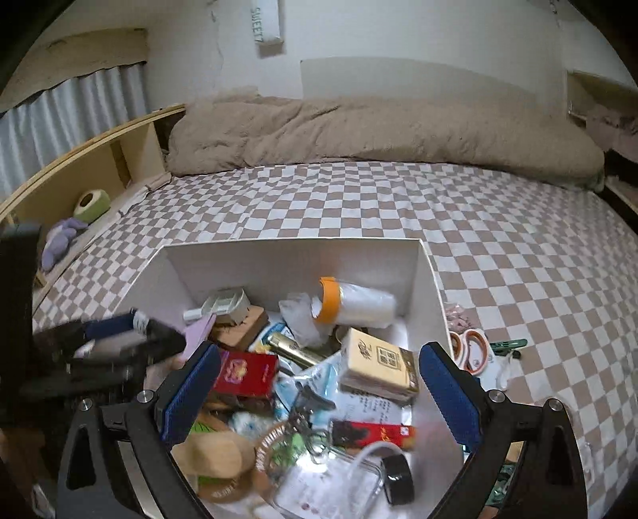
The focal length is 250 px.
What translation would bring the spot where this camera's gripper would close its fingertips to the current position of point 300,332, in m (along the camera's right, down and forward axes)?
(-0.022, 0.023, 0.117)

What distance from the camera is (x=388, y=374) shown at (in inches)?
7.60

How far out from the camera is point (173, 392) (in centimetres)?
6.8

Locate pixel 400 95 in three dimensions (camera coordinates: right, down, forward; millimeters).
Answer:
(340, -771, 813)

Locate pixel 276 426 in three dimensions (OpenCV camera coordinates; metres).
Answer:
(-0.039, 0.133, 0.183)

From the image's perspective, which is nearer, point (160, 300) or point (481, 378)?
point (481, 378)

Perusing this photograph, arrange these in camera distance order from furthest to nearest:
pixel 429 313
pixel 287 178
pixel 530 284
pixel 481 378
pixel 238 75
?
pixel 238 75
pixel 287 178
pixel 530 284
pixel 481 378
pixel 429 313

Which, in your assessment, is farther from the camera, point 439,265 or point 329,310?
point 439,265

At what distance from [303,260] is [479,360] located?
22.6 cm

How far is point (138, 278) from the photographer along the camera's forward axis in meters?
0.23

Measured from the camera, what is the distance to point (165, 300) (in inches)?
10.75

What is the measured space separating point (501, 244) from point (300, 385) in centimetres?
43.5

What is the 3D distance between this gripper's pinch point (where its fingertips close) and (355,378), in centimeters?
8.3

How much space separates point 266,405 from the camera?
19.5cm

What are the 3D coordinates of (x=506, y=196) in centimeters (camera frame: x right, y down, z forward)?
(52.0, -21.9, 52.2)

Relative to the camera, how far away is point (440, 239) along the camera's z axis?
1.342ft

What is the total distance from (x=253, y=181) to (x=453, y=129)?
2.194ft

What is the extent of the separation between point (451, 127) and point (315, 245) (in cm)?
72.9

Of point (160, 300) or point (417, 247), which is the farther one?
point (160, 300)

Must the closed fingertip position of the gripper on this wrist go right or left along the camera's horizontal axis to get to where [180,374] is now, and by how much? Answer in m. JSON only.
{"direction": "left", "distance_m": 0.056}

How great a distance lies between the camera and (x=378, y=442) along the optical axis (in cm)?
15.7

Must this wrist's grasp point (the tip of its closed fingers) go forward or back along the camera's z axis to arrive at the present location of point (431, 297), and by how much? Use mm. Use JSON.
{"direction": "forward", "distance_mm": 57}

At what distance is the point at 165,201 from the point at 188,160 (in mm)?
240

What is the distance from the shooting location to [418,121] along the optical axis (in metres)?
0.66

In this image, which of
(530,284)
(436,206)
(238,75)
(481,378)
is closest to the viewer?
(481,378)

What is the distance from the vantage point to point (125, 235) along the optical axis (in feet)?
1.72

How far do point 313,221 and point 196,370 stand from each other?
426 millimetres
